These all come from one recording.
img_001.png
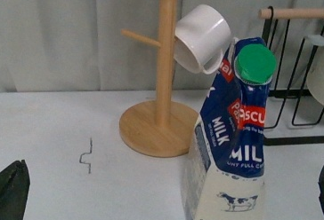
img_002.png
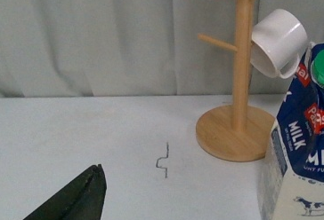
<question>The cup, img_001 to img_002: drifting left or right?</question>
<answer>Right.</answer>
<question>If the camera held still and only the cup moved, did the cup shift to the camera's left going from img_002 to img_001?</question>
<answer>Yes.</answer>
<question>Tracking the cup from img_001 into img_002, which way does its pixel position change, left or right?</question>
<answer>Right.</answer>
